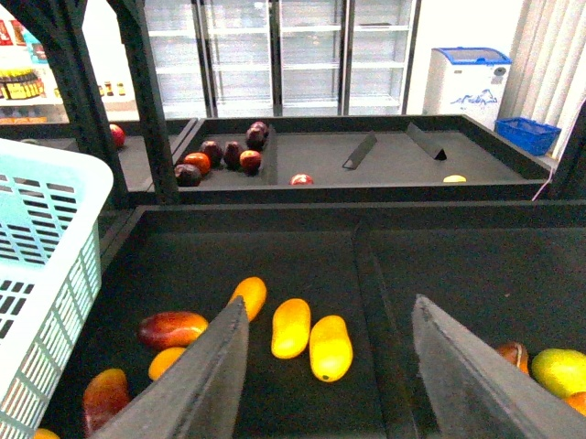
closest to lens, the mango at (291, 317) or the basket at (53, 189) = the basket
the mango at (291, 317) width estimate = 6.0 cm
